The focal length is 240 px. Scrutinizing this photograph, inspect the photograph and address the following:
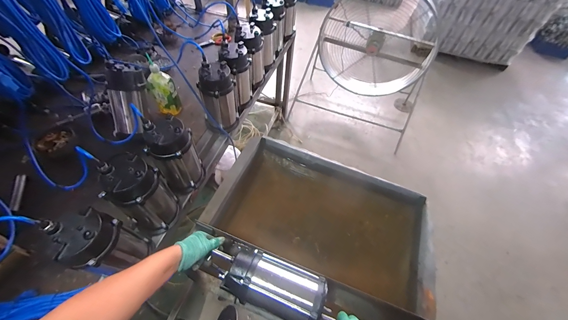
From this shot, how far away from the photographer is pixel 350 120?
7.007ft

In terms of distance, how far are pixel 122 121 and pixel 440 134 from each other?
93.37 inches

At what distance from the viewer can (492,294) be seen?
148.8cm

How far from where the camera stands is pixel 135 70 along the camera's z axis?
0.849 meters

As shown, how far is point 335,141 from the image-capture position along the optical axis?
80.38 inches

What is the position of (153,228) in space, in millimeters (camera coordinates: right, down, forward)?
(-416, 219, 763)

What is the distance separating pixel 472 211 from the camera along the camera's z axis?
1725mm

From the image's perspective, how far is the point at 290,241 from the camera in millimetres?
974

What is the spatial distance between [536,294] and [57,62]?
2.374 meters

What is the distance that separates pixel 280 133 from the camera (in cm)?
203.3

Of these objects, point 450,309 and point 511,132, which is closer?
point 450,309

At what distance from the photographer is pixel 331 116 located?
2188 millimetres

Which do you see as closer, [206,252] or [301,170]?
[206,252]

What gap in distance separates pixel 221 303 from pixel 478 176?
6.722ft

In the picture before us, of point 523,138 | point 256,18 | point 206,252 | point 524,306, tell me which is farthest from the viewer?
point 523,138

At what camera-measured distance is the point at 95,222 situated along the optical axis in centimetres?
52.4

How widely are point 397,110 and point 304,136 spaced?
3.200 ft

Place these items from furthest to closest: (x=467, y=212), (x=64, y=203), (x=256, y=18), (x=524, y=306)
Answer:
1. (x=467, y=212)
2. (x=524, y=306)
3. (x=256, y=18)
4. (x=64, y=203)

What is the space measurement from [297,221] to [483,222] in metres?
1.491

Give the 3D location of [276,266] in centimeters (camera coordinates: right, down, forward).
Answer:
(-1.9, 28.4, 63.9)

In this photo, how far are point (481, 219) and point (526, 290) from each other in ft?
1.480

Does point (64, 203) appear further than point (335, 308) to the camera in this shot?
Yes

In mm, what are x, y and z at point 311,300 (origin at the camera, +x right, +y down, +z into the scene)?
(66, 337, 575)
